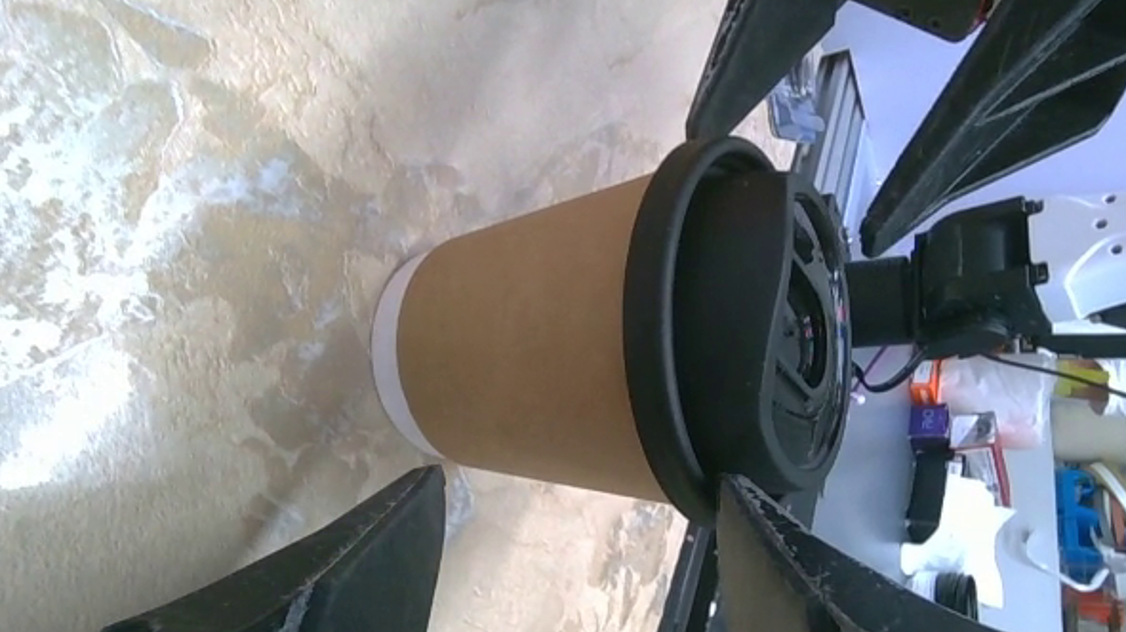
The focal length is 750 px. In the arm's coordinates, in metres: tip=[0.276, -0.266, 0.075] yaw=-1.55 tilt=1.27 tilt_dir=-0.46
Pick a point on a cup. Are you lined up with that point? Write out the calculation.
Cup: at (540, 358)
Going straight down, the gripper lands at: (349, 487)
Gap right in the picture ≈ 0.002 m
Gap up in the picture ≈ 0.027 m
Picture right, in the arm's axes = (cos(yaw), sin(yaw)) = (cos(-1.55), sin(-1.55)) = (0.021, -1.000)
Picture up, in the arm's axes = (-sin(yaw), cos(yaw)) = (1.000, 0.021)
Move = gap right * picture right + gap up * picture up = 0.002 * (0.021, -1.000) + 0.027 * (1.000, 0.021) = (0.027, -0.001) m
New position = tip + move = (0.276, -0.266) + (0.027, -0.001) = (0.303, -0.267) m
Distance to move = sqrt(0.027^2 + (-0.001)^2) = 0.027 m
Lined up (within 0.02 m)? 0.027 >= 0.02, so no
